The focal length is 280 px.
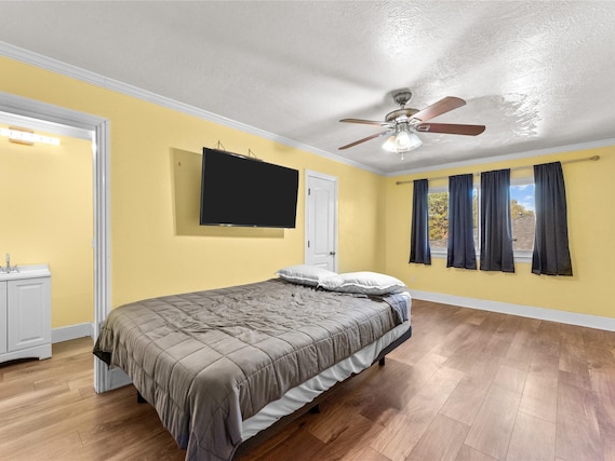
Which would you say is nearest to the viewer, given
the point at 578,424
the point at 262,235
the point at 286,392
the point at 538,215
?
the point at 286,392

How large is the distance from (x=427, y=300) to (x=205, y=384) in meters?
4.98

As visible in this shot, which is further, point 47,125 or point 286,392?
point 47,125

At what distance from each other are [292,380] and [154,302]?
55.7 inches

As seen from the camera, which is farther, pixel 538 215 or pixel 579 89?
pixel 538 215

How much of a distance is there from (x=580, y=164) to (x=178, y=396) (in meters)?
5.39

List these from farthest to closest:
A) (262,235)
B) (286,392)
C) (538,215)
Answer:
(538,215) > (262,235) > (286,392)

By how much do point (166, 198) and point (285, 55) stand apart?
163 centimetres

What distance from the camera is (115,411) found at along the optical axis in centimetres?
187

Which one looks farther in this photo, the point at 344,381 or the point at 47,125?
the point at 47,125

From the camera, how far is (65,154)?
3.11m

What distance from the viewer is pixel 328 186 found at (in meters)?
4.40

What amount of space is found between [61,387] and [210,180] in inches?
84.1

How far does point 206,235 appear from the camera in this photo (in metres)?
2.88

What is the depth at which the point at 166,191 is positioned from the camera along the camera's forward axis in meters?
2.56

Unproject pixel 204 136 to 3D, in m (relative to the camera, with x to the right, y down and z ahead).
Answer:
(-1.09, -0.99, 2.83)

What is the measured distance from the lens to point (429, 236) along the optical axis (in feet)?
17.5

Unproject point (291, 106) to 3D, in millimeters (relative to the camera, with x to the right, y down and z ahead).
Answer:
(-171, -1229, 2717)

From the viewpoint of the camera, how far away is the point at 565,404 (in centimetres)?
213

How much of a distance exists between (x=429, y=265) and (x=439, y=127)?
333 cm

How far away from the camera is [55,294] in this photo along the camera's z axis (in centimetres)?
301

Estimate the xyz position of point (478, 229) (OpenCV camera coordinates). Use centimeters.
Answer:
(283, -2, 478)

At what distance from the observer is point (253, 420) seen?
1.30m
